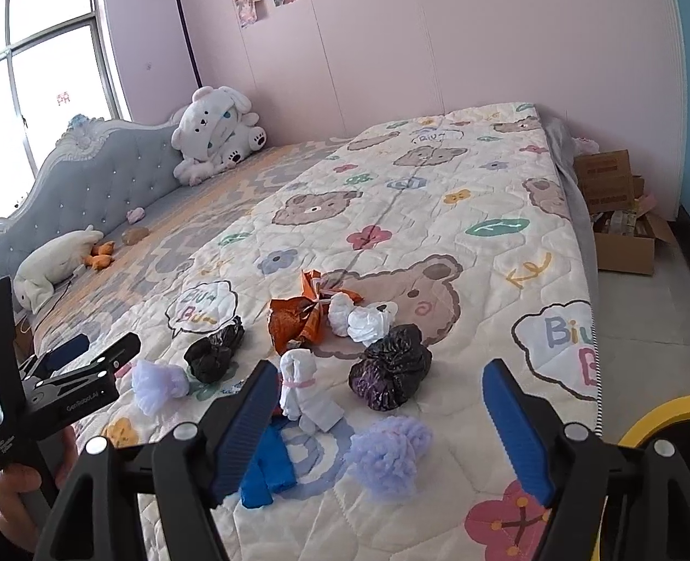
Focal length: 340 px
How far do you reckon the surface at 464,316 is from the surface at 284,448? 24.5 cm.
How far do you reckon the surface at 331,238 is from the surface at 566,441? 61.0 cm.
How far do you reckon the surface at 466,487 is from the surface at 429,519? 3.8 cm.
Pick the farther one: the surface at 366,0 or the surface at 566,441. The surface at 366,0.
